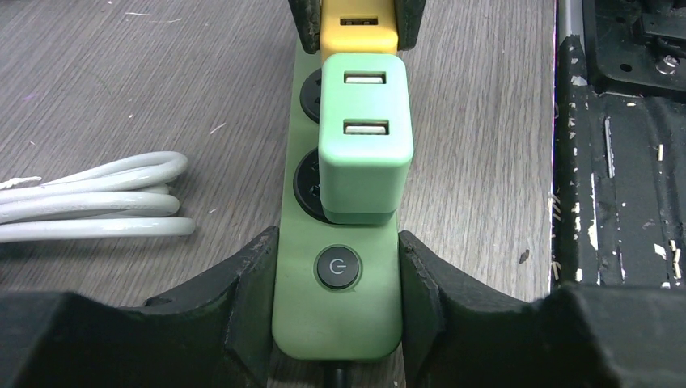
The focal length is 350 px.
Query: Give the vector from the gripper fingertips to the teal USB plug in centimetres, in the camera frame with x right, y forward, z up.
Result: (0.9, -5.2, 3.9)
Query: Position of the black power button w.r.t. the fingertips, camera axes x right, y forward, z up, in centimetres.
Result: (0.0, -2.5, -0.6)
